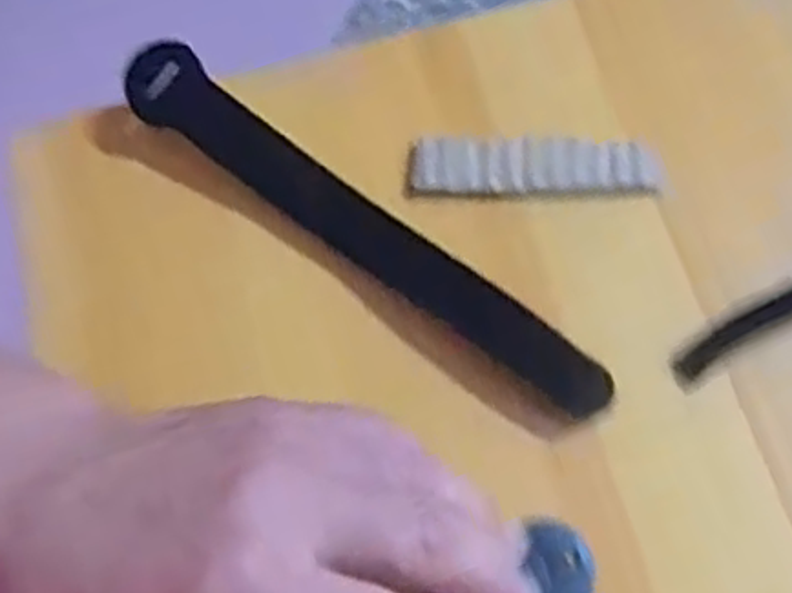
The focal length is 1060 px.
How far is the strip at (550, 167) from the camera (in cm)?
36.8
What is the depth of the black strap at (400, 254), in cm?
35.7
